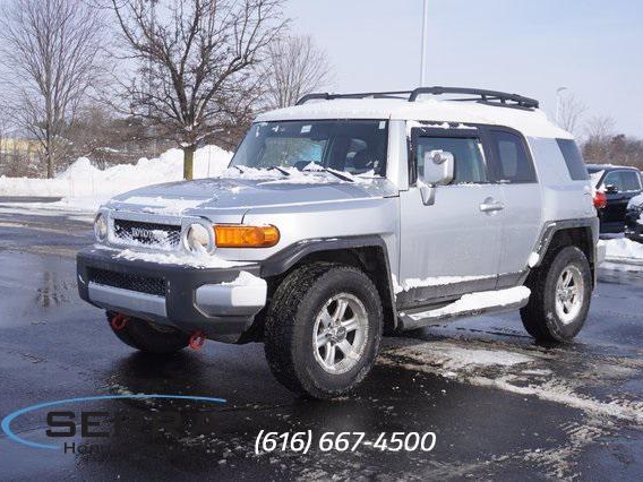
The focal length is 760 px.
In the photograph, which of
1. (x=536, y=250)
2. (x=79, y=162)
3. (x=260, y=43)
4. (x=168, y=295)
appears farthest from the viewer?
(x=79, y=162)

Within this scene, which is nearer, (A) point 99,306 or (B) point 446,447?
(B) point 446,447

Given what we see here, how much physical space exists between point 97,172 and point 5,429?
150 ft

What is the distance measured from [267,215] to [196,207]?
1.51ft

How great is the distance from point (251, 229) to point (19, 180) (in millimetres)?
35777

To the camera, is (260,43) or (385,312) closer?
(385,312)

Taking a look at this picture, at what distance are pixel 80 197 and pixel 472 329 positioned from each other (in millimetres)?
27901

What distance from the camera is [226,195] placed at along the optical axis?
16.2ft

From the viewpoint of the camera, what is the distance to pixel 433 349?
6.42 m

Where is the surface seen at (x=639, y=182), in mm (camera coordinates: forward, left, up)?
(17856, -7471, 1372)

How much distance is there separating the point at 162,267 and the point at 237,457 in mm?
1300

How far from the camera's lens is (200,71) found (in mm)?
23644

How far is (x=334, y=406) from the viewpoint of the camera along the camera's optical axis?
15.8 ft

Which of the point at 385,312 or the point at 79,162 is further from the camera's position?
the point at 79,162

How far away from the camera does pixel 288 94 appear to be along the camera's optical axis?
35453 millimetres

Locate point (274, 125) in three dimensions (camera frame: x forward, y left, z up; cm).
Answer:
(639, 39, 97)

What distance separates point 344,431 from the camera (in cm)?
433

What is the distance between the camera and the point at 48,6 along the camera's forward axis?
34.5 m

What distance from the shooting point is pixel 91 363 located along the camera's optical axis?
18.7 feet

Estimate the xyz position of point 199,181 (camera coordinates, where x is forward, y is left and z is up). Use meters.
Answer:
(5.74, 0.92, 0.45)

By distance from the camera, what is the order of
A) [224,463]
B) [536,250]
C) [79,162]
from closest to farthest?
[224,463] < [536,250] < [79,162]

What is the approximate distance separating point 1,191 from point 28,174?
9.75 meters

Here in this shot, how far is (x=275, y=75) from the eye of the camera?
3515 cm
